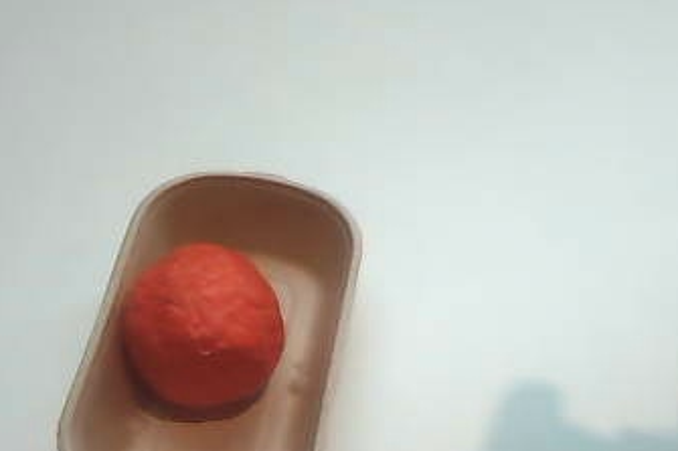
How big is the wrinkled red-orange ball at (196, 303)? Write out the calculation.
True size ~ 7.6 cm
Edges: (184, 245), (219, 405)
Size in the image = sqrt((219 - 184)**2 + (405 - 245)**2) = 164 px
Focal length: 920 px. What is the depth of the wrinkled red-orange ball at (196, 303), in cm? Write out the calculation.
Depth = focal length * true size / size in the image = 920 * 7.6 / 164 = 42.6 cm
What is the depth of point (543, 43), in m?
0.635
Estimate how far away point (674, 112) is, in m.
0.611
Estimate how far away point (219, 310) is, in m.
0.407
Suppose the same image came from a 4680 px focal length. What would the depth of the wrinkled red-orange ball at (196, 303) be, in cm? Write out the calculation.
Depth = focal length * true size / size in the image = 4680 * 7.6 / 164 = 216.9 cm
